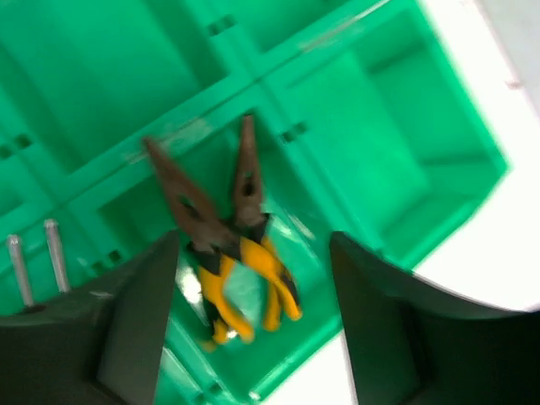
Along the direction of approach, how far does the pliers at (235, 255) lie ahead of the tips? Answer: 0.029 m
how far left-right is the pliers at (235, 255) relative to the hand Answer: left by 0.011 m
